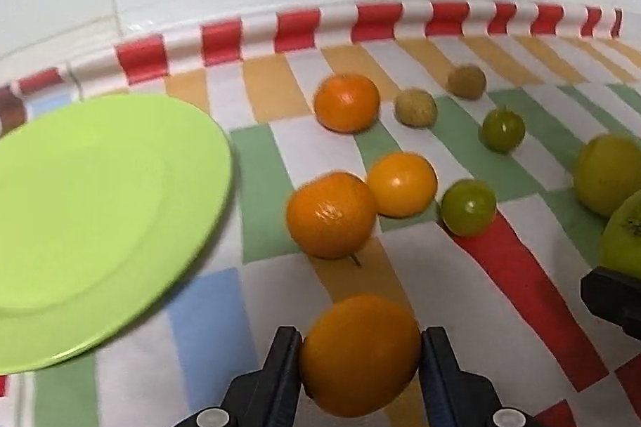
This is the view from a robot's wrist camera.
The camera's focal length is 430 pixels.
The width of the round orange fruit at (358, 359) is 2.8 cm.
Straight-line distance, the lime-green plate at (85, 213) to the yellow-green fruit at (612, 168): 29.0 cm.
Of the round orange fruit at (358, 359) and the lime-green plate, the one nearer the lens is the round orange fruit.
